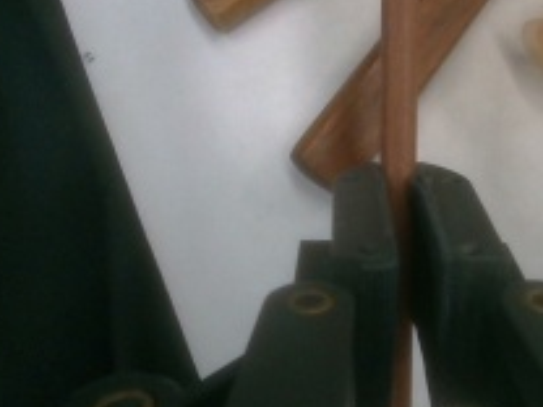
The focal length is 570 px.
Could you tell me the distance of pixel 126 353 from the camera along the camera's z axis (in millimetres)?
189

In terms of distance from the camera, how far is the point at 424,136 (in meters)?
0.135

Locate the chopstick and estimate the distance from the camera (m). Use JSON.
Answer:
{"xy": [398, 24], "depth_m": 0.084}

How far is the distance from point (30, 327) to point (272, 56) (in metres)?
0.114

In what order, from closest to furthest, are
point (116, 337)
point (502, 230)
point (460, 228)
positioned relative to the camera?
1. point (460, 228)
2. point (502, 230)
3. point (116, 337)

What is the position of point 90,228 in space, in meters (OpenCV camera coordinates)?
(-0.058, 0.008, 0.194)

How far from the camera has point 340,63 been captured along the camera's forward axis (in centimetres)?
14.0

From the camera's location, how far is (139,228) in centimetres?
14.7

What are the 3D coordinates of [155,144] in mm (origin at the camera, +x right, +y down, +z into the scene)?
(-28, -15, 146)

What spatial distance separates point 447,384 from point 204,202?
0.277 ft

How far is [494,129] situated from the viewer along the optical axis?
13.2 centimetres

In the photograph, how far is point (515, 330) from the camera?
6.1 centimetres

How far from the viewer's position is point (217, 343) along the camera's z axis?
0.140 m

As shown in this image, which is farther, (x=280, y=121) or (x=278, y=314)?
(x=280, y=121)

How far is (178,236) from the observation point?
144 millimetres

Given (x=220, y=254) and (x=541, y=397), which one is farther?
(x=220, y=254)

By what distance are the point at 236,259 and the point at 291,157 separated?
0.095 ft

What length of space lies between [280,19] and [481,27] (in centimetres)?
5.1
